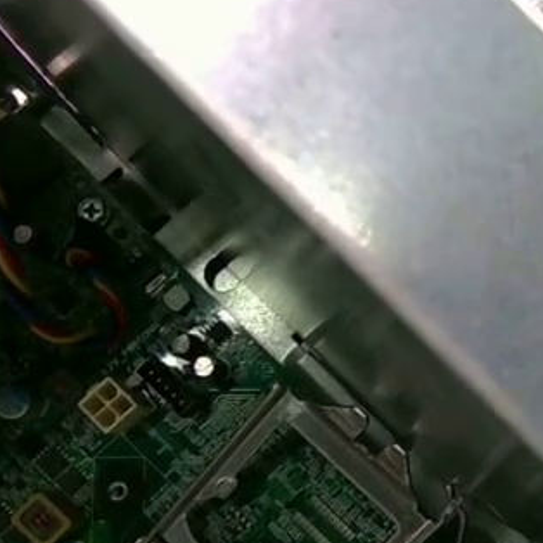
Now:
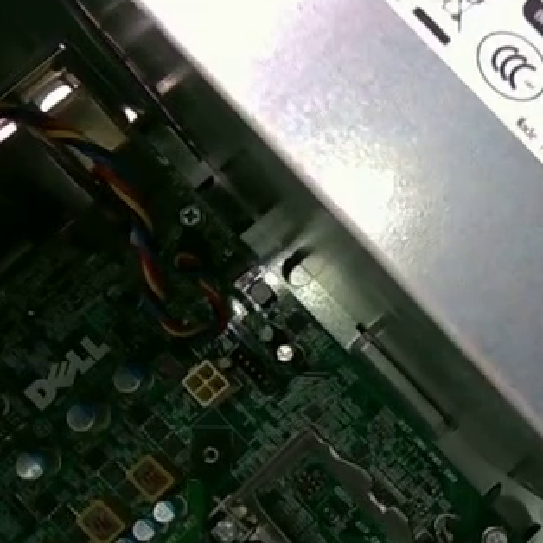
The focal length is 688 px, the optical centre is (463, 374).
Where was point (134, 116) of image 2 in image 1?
[23, 98]
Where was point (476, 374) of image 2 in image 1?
[399, 330]
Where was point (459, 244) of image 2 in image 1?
[361, 110]
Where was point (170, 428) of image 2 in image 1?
[69, 460]
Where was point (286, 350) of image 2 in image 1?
[205, 362]
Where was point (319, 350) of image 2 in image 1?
[247, 363]
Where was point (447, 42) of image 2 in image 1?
out of view
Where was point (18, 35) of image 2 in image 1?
out of view
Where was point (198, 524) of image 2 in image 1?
out of view
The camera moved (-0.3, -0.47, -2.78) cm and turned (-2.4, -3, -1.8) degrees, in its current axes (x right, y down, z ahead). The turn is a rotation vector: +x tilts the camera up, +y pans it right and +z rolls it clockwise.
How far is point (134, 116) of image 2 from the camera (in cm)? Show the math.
Same point in image 1: (23, 98)
Lens distortion: too large to triangulate
Estimated depth ≈ 20.6 cm
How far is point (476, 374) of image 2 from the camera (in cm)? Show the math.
Same point in image 1: (399, 330)
Lens distortion: small
With the camera's turn undone = (399, 330) rotated by (2.4, 3, 1.8) degrees = (437, 300)
Shift in y = 300 - 374 = -74 px
Pixels from centre = 300 - 374 = -74 px
Depth = (focal length × move down - pixels from centre × move ahead) / shift = (688 × (-0.47) - (-74) × (-2.78)) / (-74) = (-323.36 - 205.72) / (-74) = -529.08 / (-74) = 7.1 cm
